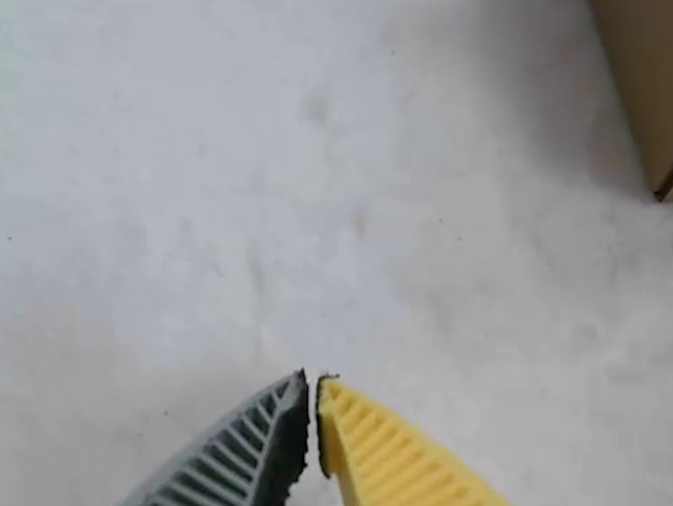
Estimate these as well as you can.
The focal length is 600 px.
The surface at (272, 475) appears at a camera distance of 10.4 centimeters.
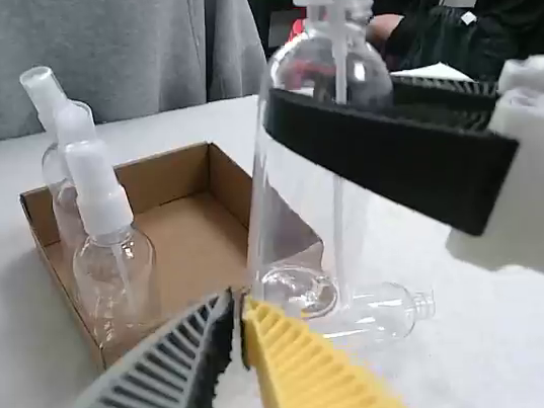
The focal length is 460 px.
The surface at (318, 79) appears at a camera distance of 13.6 centimeters.
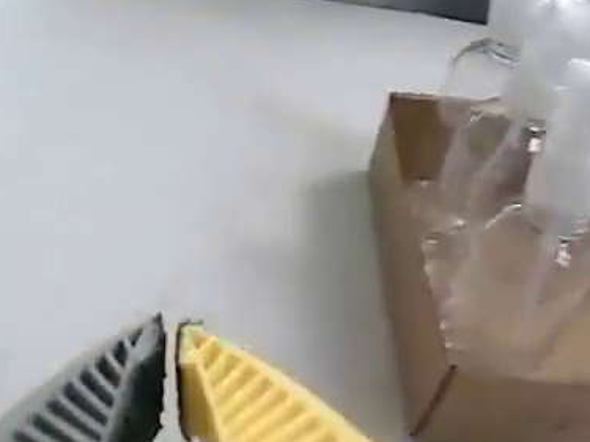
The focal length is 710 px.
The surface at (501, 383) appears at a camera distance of 25.1 centimeters.
